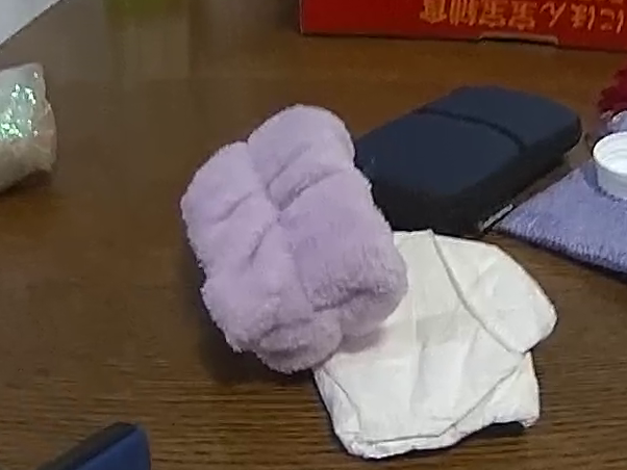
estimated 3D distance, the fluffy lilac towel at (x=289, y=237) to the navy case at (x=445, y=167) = 0.11 m
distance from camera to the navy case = 0.31 m
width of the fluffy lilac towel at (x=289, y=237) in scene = 0.05 m
